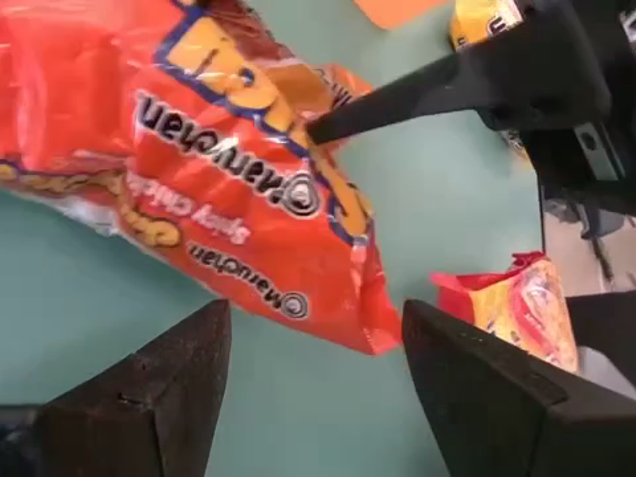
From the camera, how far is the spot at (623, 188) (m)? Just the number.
0.134
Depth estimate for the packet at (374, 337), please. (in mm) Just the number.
117
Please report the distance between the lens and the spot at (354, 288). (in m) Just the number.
0.109
